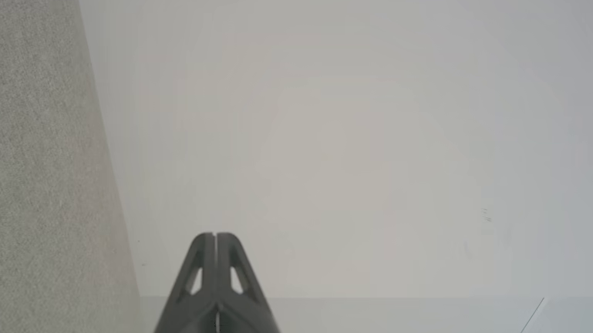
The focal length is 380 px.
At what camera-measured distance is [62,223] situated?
247 mm

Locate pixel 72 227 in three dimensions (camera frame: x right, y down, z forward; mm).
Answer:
(-172, 47, 266)

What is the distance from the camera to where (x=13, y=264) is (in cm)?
18.4

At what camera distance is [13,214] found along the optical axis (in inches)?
7.37

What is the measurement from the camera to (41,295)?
0.213 m

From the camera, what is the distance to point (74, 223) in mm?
269

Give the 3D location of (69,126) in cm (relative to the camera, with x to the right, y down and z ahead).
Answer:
(-17.6, -3.2, 26.9)

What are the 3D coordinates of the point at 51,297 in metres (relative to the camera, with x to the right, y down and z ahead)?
(-0.163, 0.088, 0.225)

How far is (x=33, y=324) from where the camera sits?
20.2cm

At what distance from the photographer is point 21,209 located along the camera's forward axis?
0.195 metres

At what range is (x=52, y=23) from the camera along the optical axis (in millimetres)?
249

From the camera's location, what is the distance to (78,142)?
28.3cm
